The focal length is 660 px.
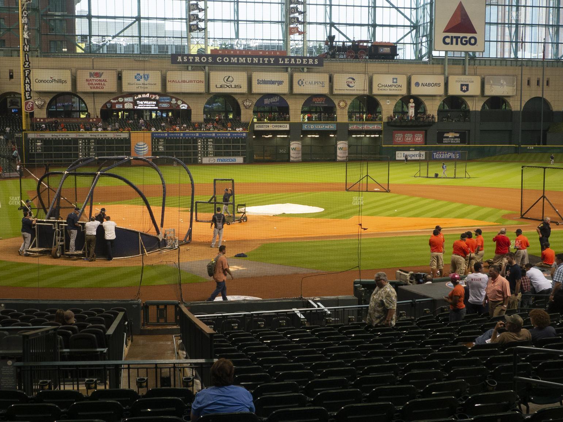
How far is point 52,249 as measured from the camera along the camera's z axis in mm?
23598

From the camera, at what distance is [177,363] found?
8.37 meters

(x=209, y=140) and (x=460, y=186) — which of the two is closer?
(x=460, y=186)

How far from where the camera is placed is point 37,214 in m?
25.5

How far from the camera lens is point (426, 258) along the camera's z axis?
24.7 metres

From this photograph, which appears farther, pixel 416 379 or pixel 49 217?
pixel 49 217

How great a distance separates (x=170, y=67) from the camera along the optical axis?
72.0 m

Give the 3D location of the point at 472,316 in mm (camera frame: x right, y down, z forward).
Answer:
(3940, 2186, 13739)

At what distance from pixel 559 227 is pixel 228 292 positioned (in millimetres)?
18786

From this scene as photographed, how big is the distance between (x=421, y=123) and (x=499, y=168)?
16.9 metres

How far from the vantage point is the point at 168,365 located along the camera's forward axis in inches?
375

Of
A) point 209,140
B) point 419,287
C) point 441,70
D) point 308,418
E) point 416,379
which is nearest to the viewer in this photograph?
point 308,418

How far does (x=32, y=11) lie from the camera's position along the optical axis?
7077cm

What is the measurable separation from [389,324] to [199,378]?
12.5ft

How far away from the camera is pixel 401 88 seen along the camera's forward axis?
3093 inches

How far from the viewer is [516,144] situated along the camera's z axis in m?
79.5

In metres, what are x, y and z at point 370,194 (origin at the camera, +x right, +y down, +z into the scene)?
(5.89, -1.12, 43.72)

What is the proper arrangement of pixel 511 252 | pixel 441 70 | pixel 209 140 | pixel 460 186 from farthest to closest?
pixel 441 70, pixel 209 140, pixel 460 186, pixel 511 252

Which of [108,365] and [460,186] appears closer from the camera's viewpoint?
[108,365]

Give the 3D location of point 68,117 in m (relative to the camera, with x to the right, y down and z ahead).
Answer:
(-23.77, -10.45, 72.38)

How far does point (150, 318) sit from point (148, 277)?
448cm

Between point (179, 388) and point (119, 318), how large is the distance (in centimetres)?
525

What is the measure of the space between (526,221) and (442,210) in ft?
16.0
